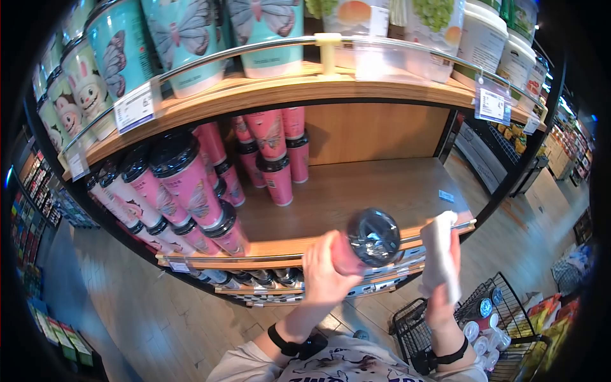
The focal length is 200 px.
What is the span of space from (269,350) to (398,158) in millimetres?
748

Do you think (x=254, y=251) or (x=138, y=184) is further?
(x=254, y=251)

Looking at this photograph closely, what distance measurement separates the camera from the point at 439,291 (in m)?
0.179

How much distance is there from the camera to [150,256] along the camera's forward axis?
0.469 metres

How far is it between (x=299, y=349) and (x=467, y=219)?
0.649 metres

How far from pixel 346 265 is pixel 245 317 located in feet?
4.761

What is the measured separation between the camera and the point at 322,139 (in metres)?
0.625

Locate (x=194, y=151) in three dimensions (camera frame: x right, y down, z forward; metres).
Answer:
(-0.160, -0.060, 0.241)

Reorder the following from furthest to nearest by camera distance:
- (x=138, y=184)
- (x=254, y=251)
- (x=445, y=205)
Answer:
(x=445, y=205)
(x=254, y=251)
(x=138, y=184)

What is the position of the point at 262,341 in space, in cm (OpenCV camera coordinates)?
(-8.3, 27.8, 28.6)

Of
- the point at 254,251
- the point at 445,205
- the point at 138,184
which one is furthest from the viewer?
the point at 445,205

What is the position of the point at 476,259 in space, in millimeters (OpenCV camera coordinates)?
(2086, 808, 1635)

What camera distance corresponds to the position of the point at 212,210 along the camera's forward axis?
33.0cm

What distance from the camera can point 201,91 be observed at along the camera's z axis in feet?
0.544

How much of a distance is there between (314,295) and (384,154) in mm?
577

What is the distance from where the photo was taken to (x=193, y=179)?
259 mm

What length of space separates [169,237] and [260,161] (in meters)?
0.314

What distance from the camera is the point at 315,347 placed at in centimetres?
29.8

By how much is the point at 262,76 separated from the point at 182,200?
229mm

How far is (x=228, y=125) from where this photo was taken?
0.567 m

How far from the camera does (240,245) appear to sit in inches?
17.93
